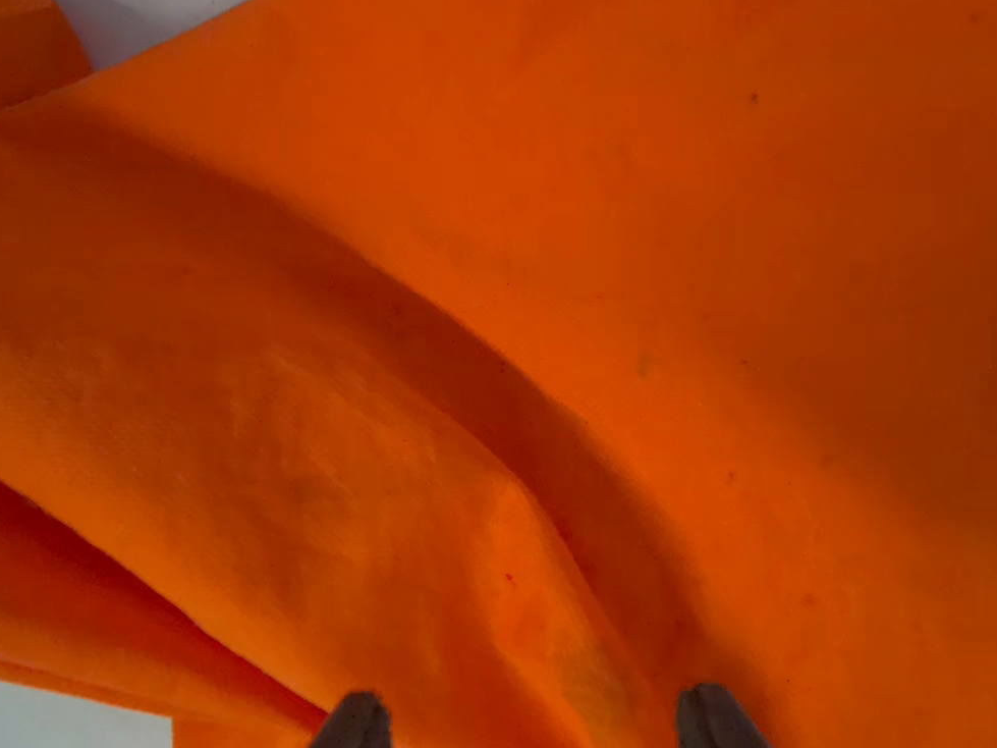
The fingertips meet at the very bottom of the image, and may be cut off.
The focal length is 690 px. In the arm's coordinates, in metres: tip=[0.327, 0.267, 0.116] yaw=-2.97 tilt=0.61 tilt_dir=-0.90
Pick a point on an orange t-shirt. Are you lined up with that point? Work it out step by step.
Orange t-shirt: at (570, 325)
Spot straight below the gripper: (644, 558)
Error right in the picture ≈ -0.020 m
Error up in the picture ≈ 0.058 m
Picture right, in the arm's axes = (cos(yaw), sin(yaw)) = (cos(-2.97), sin(-2.97)) = (-0.985, -0.171)
Picture up, in the arm's axes = (-sin(yaw), cos(yaw)) = (0.171, -0.985)
Move = error right · picture right + error up · picture up = -0.020 · (-0.985, -0.171) + 0.058 · (0.171, -0.985) = (0.030, -0.054) m
New position = tip + move = (0.327, 0.267) + (0.030, -0.054) = (0.357, 0.213) m
Length of the move = √(0.030² + (-0.054)²) = 0.062 m
Lined up (within 0.02 m)? 0.062 ≥ 0.02, so no
